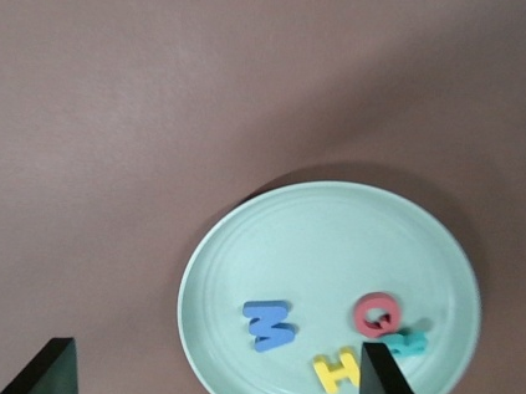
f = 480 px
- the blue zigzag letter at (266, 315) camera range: 34 cm
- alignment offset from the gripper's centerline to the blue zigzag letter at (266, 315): 2 cm right and 5 cm down
